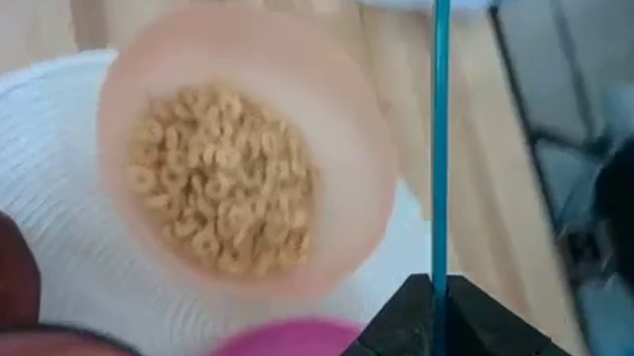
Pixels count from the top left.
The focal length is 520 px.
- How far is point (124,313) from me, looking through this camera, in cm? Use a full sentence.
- The camera sees point (124,313) at a depth of 28.9 centimetres.
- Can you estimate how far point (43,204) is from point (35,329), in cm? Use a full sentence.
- A straight line from point (35,329) to point (43,204) would be 17.1 centimetres long.
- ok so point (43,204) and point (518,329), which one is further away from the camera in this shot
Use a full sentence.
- When point (43,204) and point (518,329) are compared by camera distance, the farther is point (43,204).
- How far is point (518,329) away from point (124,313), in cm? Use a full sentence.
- Point (124,313) lies at a distance from point (518,329) of about 25.8 centimetres.
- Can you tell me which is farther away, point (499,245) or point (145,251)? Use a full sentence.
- In terms of distance to the camera, between point (499,245) and point (145,251) the larger belongs to point (499,245).
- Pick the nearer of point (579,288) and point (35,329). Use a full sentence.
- The nearer to the camera, of point (579,288) and point (35,329), is point (35,329).
